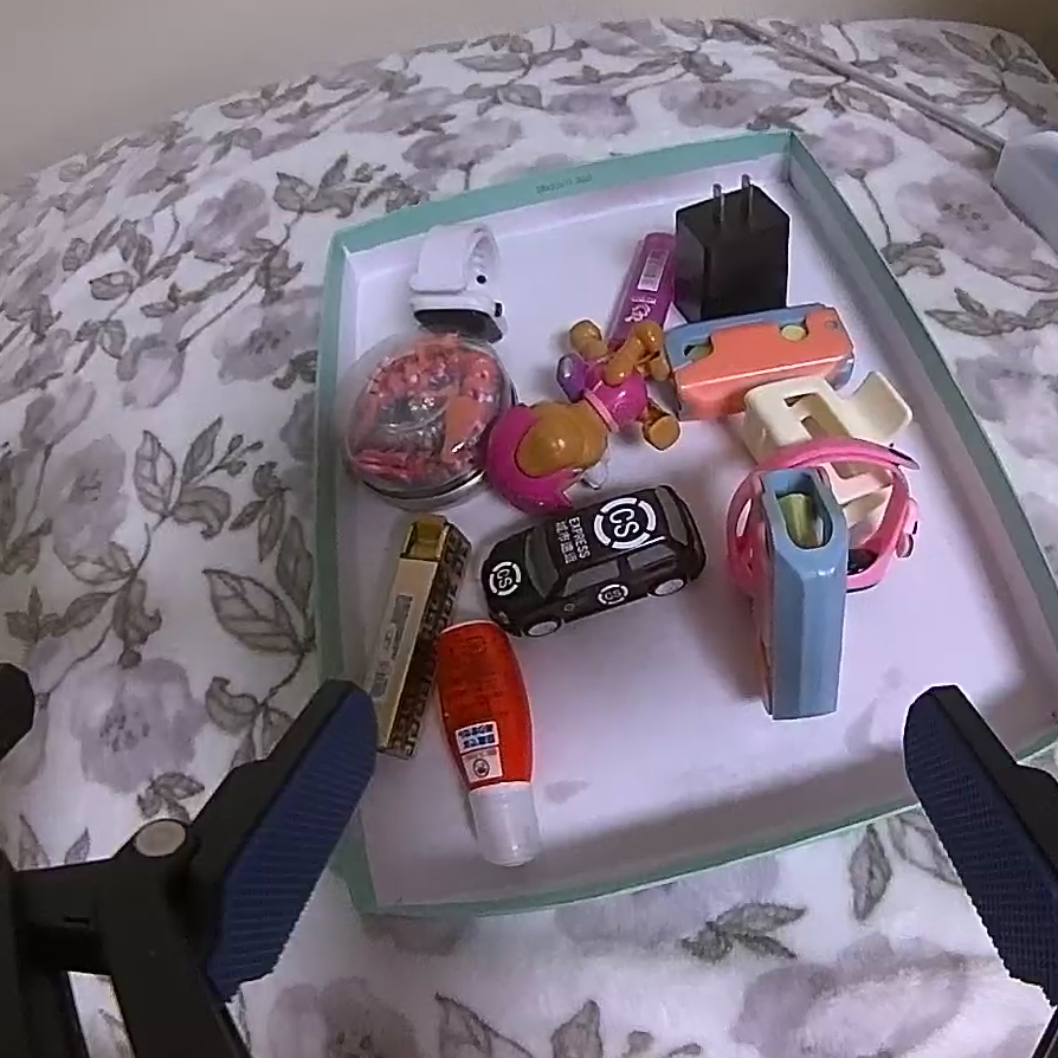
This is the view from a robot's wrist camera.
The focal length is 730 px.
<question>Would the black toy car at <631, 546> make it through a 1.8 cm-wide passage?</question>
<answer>No.</answer>
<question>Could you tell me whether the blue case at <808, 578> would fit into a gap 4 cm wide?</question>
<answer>Yes.</answer>
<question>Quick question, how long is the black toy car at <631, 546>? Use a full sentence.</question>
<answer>The true length of the black toy car at <631, 546>, not its pixel size, is 7.2 cm.</answer>
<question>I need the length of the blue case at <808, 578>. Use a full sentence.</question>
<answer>The true length of the blue case at <808, 578>, not its pixel size, is 6.8 cm.</answer>
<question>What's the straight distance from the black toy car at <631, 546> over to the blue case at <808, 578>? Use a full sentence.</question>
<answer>The black toy car at <631, 546> and the blue case at <808, 578> are 6.8 cm apart.</answer>
